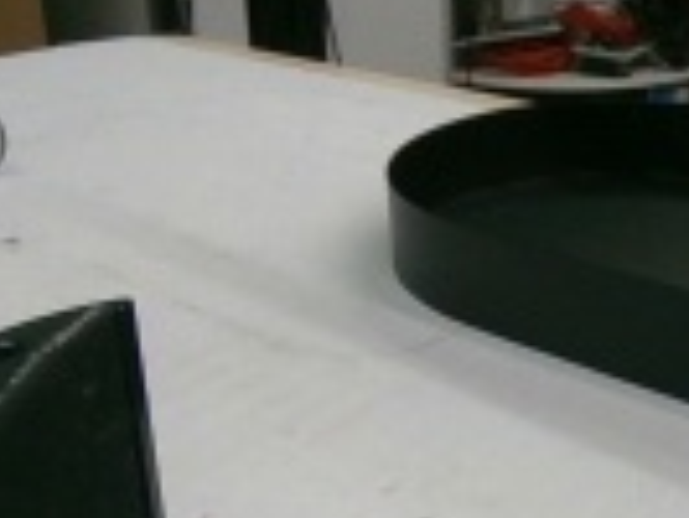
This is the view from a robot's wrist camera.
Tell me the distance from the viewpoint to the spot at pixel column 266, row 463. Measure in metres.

0.259 meters

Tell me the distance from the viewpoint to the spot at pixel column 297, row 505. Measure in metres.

0.241 meters

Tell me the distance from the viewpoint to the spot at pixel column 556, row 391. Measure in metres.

0.278 meters

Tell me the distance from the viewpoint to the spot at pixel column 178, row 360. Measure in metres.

0.312 meters

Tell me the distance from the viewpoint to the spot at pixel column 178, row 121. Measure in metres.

0.556 meters

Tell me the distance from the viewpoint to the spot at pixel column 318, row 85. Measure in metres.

0.626 meters

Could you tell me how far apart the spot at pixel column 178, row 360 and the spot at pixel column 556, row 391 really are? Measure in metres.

0.102 meters

